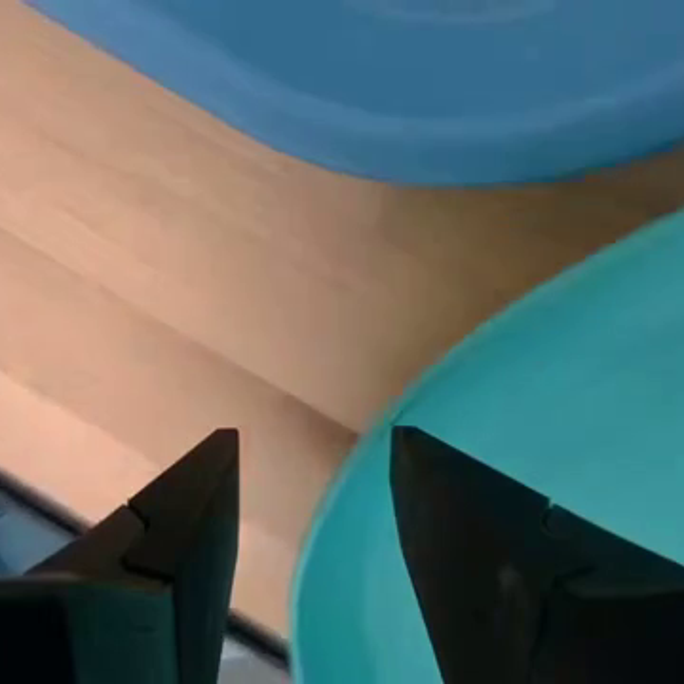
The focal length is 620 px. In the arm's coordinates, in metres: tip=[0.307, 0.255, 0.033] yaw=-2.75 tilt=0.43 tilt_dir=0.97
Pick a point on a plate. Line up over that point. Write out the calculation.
Plate: at (631, 437)
Where the gripper would land: (359, 348)
Gap right in the image ≈ 0.055 m
Gap up in the image ≈ -0.005 m
Image right, in the arm's axes = (cos(yaw), sin(yaw)) = (cos(-2.75), sin(-2.75)) = (-0.924, -0.382)
Image up, in the arm's axes = (-sin(yaw), cos(yaw)) = (0.382, -0.924)
Move = gap right × image right + gap up × image up = 0.055 × (-0.924, -0.382) + (-0.005) × (0.382, -0.924) = (-0.053, -0.016) m
Goal = tip + move = (0.307, 0.255) + (-0.053, -0.016) = (0.254, 0.239) m
Length of the move = √((-0.053)² + (-0.016)²) = 0.055 m
Lined up to begin with (within 0.02 m)? 0.055 ≥ 0.02, so no
